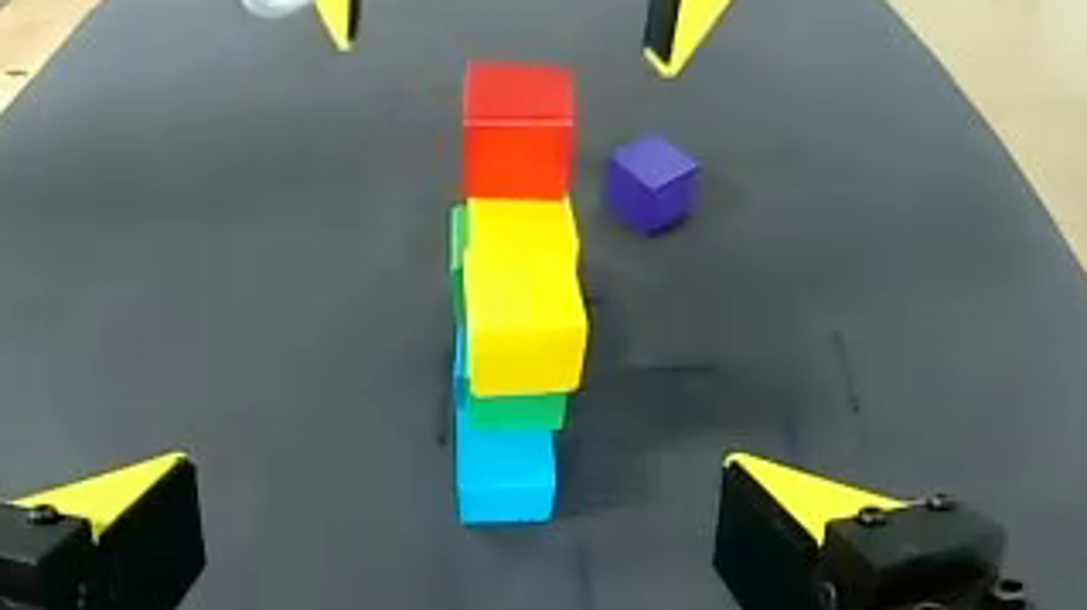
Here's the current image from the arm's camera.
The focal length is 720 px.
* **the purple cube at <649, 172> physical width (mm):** 41
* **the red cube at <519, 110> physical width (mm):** 30
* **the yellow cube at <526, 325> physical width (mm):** 30
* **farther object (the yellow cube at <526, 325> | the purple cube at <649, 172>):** purple cube
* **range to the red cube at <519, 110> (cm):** 20
